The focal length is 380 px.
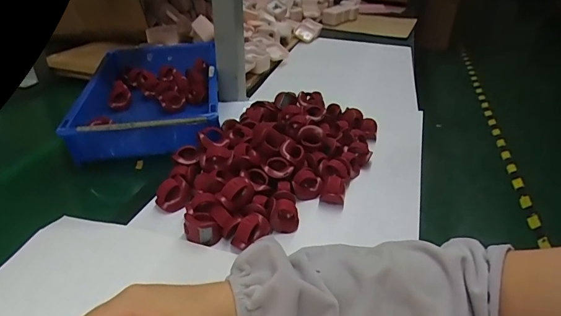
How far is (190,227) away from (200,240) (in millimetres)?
18

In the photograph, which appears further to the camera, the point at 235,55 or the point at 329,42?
the point at 329,42

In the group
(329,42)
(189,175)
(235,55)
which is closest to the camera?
(189,175)

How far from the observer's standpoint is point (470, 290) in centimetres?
27.2

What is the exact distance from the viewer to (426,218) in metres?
1.641

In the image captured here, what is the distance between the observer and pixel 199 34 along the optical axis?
901mm

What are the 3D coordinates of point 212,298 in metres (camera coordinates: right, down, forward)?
(-0.049, 0.101, 0.272)

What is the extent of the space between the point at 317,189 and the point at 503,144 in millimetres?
1741

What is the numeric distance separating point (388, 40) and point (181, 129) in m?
0.780

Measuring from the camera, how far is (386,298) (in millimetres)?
275

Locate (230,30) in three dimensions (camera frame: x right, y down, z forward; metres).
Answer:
(-0.082, -0.208, 0.618)

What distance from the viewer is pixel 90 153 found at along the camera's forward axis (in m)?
0.527

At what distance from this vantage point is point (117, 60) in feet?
2.424

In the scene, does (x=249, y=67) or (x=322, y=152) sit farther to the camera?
(x=249, y=67)

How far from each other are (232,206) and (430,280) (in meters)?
0.202

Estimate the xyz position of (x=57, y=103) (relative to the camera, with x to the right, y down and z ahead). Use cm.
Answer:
(-48.3, -11.9, 82.2)

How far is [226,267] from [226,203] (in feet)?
0.213

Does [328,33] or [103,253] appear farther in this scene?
[328,33]

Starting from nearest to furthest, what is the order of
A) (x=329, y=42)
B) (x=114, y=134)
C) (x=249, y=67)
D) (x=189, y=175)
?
(x=189, y=175) → (x=114, y=134) → (x=249, y=67) → (x=329, y=42)

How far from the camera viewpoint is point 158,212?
0.439 metres

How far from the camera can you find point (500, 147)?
1.834m

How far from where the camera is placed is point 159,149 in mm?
537

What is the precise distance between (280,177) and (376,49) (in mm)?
809
